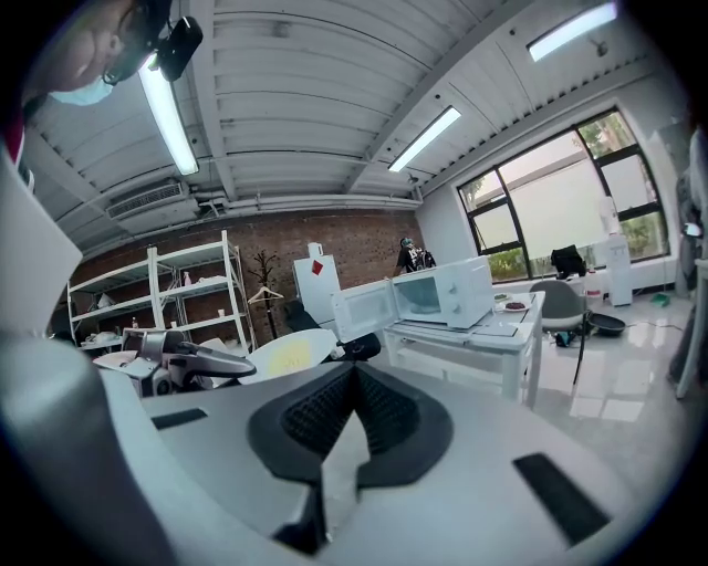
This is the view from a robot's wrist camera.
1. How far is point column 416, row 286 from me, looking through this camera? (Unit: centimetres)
~96 cm
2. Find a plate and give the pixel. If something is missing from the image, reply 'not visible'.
column 291, row 355
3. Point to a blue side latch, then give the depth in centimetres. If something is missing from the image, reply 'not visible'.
not visible
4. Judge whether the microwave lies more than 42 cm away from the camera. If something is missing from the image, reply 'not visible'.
yes
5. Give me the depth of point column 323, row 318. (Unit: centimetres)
~197 cm
